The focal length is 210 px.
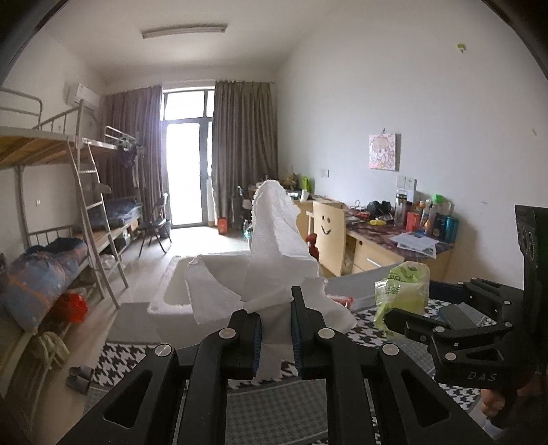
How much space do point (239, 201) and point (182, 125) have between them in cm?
183.5

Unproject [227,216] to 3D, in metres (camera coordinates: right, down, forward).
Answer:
(-0.837, -0.394, 3.596)

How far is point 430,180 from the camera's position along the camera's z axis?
1072 mm

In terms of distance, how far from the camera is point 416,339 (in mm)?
111

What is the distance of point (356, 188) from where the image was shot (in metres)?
1.820

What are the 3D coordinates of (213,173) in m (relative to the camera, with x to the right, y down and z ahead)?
(-1.085, -1.142, 3.453)

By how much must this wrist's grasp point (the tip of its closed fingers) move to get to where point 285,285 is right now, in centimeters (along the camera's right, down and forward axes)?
(0.6, -0.9, -1.4)

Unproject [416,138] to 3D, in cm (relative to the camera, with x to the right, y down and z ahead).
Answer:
(97.1, -69.1, 109.1)

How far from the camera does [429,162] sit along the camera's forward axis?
1.041m

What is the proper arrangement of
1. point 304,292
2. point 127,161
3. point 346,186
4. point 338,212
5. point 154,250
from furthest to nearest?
point 154,250
point 127,161
point 346,186
point 338,212
point 304,292

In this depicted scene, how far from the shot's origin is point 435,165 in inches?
39.43

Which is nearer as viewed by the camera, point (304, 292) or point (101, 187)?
point (304, 292)

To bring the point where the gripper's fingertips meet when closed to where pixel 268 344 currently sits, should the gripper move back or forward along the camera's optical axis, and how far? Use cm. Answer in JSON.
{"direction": "back", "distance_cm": 1.9}

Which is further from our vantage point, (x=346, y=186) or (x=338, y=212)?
(x=346, y=186)

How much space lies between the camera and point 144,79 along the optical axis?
2.418 metres

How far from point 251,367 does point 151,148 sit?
3.877 m

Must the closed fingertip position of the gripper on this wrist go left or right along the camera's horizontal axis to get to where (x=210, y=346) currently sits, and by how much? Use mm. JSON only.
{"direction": "left", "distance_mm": 25}

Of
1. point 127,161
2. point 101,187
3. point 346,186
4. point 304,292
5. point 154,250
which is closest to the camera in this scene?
point 304,292

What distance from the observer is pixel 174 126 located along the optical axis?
3087 millimetres

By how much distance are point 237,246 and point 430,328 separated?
2835 mm

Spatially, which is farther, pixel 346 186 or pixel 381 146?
pixel 346 186

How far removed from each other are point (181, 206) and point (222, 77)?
2.540 metres

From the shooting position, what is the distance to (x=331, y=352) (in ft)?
0.225

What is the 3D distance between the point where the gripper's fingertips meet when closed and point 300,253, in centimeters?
3.0

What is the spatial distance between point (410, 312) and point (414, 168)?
1.464 m

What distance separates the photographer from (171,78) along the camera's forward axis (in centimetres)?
260.5

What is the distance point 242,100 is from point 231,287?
401.2cm
